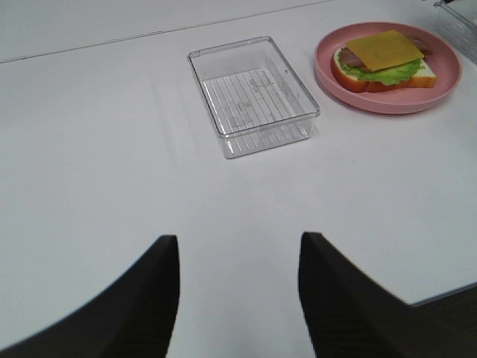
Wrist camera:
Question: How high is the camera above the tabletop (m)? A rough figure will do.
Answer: 0.36 m

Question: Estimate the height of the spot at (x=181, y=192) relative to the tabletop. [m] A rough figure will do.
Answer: 0.00 m

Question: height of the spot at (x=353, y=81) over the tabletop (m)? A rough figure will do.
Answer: 0.02 m

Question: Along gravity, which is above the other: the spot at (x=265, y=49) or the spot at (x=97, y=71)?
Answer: the spot at (x=265, y=49)

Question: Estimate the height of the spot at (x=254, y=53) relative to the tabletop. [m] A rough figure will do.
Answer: 0.03 m

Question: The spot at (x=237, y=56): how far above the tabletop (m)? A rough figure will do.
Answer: 0.03 m

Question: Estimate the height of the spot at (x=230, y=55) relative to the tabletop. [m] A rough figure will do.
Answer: 0.03 m

